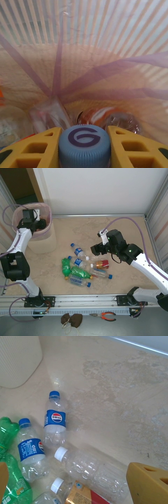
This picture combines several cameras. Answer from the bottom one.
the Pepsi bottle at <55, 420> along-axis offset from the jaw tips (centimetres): 22.8
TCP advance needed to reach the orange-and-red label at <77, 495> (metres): 0.099
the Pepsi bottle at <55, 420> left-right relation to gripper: left
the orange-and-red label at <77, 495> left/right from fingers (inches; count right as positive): 0.8
